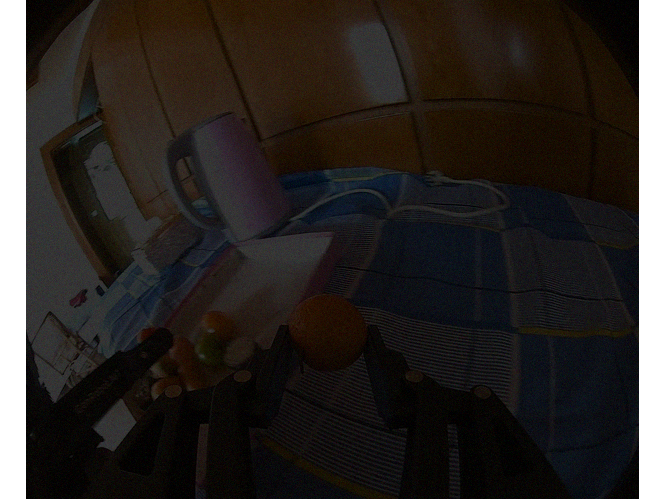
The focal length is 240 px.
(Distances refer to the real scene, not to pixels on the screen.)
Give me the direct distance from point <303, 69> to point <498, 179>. around 44.7 cm
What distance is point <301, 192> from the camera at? around 53.0 cm
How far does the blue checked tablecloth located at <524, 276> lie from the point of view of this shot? around 18.6 cm
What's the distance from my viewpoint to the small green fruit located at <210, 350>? around 19.8 cm
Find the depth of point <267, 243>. around 33.9 cm
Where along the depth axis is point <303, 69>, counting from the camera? around 35.8 cm
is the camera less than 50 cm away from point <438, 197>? yes
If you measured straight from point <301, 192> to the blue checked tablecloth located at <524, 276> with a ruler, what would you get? around 47.5 cm
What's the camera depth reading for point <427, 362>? around 16.5 cm
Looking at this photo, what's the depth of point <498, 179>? around 34.1 cm
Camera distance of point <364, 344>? around 10.6 cm
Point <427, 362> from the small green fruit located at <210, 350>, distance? around 19.5 cm
